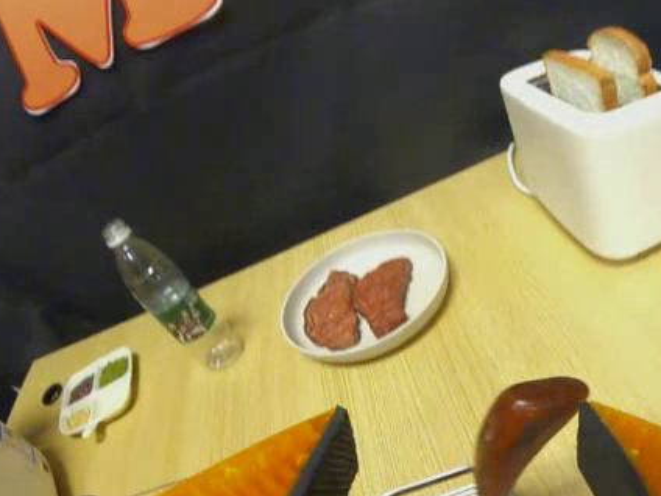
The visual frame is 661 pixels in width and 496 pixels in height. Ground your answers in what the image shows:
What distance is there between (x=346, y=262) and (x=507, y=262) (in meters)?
0.20

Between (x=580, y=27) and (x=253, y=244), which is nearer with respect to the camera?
(x=580, y=27)

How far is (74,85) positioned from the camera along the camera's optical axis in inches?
24.97

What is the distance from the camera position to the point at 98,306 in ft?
2.90

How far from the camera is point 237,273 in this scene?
0.76m

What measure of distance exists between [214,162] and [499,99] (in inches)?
17.04

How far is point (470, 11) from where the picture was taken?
58.8cm

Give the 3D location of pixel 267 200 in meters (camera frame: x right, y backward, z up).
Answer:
(-0.097, -0.751, 0.079)

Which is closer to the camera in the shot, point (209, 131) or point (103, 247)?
point (209, 131)

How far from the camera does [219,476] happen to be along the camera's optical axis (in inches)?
4.52

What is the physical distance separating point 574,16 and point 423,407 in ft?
2.06

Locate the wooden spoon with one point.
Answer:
(521, 429)

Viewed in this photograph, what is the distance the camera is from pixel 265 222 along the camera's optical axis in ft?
2.53

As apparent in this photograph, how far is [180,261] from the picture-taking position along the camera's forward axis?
81.5 centimetres

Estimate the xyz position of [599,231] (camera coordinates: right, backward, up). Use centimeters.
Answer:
(23.0, -38.5, 1.2)

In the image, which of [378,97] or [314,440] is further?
[378,97]

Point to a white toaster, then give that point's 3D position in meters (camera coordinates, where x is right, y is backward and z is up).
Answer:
(604, 158), at (0.208, -0.335, 0.076)

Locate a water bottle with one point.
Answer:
(161,281)

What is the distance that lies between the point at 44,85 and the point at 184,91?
0.24 meters

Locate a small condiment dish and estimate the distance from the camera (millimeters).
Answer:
[95,392], 661 millimeters

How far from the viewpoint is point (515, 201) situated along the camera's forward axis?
1.847 ft
